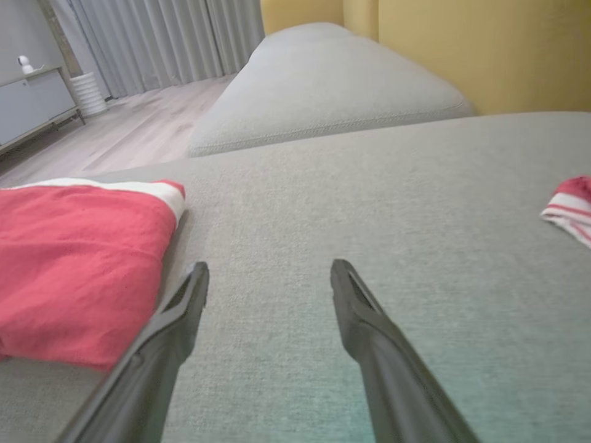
[request] Can you estimate how far the surface at (202, 348) is from the surface at (505, 205)? Give it in millimetres. Format: JSON
[reply] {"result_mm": 219}
[request] What's the distance from my viewpoint to the surface at (508, 207)? Give it in millimetres. Format: JSON
[reply] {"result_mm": 220}
[request] How far away does the surface at (202, 348) sit from the point where this was shot? Give it in millimetres. Format: JSON
[reply] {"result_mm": 154}
[request] please estimate depth for the surface at (505, 205)
Give it in millimetres. Format: JSON
[reply] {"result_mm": 221}
[request] The surface at (482, 283) is how far from the camera? Give it in millimetres. Format: JSON
[reply] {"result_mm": 170}
[request] is the surface at (281, 320) further away than 300 mm from cam
Format: JSON
[reply] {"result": false}
[request] Tell me if the surface at (164, 364) is farther away than the surface at (135, 88). Format: JSON
[reply] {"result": false}
[request] How far is the surface at (164, 364) from the surface at (135, 88)? Give it in millimetres. Format: JSON
[reply] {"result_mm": 4180}
